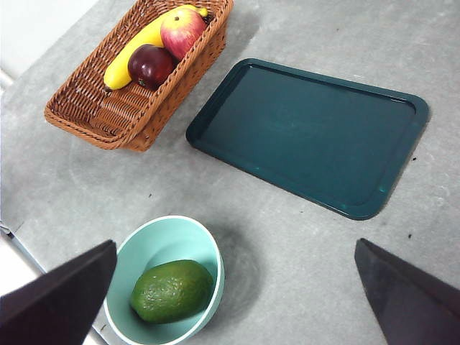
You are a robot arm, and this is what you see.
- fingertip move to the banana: Left by 0.180 m, up by 0.025 m, forward by 0.411 m.
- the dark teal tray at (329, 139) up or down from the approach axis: Down.
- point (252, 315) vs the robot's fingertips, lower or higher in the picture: Lower.
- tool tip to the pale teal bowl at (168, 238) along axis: 0.202 m.
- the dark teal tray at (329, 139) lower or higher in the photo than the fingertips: Higher.
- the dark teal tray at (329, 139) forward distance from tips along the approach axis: 0.261 m.
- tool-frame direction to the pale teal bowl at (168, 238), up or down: Down.
